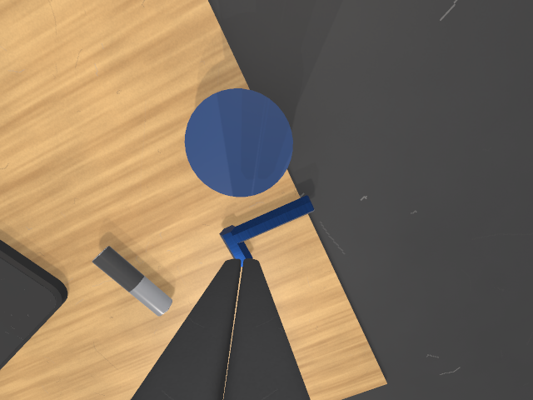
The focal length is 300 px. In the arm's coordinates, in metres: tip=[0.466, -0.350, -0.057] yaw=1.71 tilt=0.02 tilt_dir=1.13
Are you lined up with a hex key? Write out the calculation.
Hex key: pixel (262, 225)
Spot straight below the gripper: (245, 233)
Error right in the image ≈ 0.008 m
Error up in the image ≈ 0.004 m
Image right, in the arm's axes = (cos(yaw), sin(yaw)) = (cos(1.71), sin(1.71)) = (-0.139, 0.990)
Image up, in the arm's axes = (-sin(yaw), cos(yaw)) = (-0.990, -0.139)
Move = error right × image right + error up × image up = 0.008 × (-0.139, 0.990) + 0.004 × (-0.990, -0.139) = (-0.005, 0.007) m
Target = tip + move = (0.466, -0.350) + (-0.005, 0.007) = (0.461, -0.343) m
Length of the move = √((-0.005)² + 0.007²) = 0.009 m
Lined up (within 0.02 m)? 0.009 < 0.02, so yes
